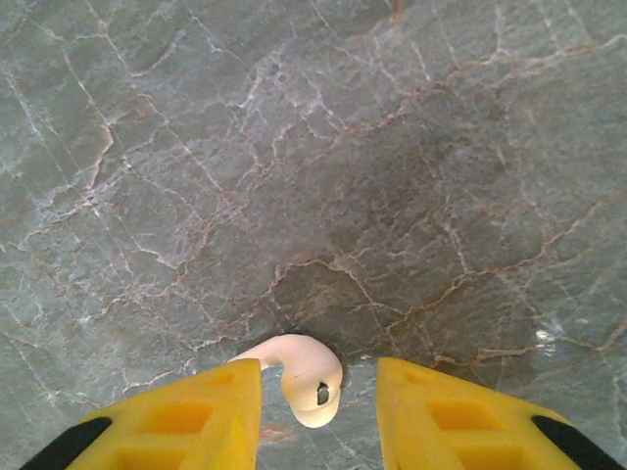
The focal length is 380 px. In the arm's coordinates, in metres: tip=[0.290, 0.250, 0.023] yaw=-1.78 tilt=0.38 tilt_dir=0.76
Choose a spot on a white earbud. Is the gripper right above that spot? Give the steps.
White earbud: pixel (312, 369)
Going straight down, the gripper lands at: (318, 375)
Offset right in the picture: about -0.001 m
Offset up in the picture: about 0.002 m
Picture right, in the arm's axes = (cos(yaw), sin(yaw)) = (cos(-1.78), sin(-1.78)) = (-0.208, -0.978)
Picture up, in the arm's axes = (-sin(yaw), cos(yaw)) = (0.978, -0.208)
Move = offset right * picture right + offset up * picture up = -0.001 * (-0.208, -0.978) + 0.002 * (0.978, -0.208) = (0.002, 0.001) m
Target = tip + move = (0.290, 0.250) + (0.002, 0.001) = (0.292, 0.251) m
Length of the move = sqrt(0.002^2 + 0.001^2) = 0.002 m
Lined up (within 0.02 m)? 0.002 < 0.02, so yes
